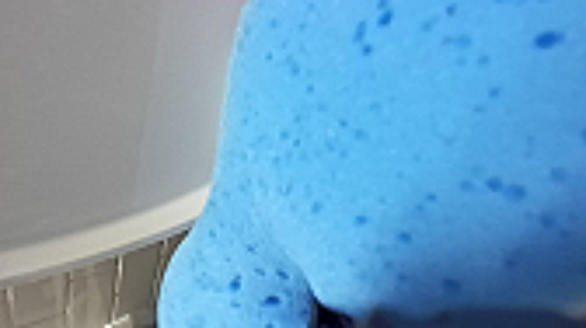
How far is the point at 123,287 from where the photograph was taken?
0.628m

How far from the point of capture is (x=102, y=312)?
0.628 m

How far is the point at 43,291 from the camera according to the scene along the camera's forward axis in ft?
1.685

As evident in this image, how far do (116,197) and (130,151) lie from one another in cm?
2.9

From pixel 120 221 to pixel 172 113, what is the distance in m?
0.074

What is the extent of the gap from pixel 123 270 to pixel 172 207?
510 mm

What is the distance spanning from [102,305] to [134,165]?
1.947ft

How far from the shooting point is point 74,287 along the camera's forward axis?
552 millimetres

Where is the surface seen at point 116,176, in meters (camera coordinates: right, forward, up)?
(-0.099, 0.178, -0.006)

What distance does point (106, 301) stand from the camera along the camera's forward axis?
24.39 inches

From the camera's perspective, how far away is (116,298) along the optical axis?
2.067ft

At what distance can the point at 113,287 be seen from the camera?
2.000 ft

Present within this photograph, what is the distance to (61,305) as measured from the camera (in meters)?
0.554

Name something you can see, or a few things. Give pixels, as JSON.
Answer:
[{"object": "sponge", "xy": [392, 158]}]

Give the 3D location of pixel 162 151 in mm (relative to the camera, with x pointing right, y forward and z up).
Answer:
(-74, 184, 9)
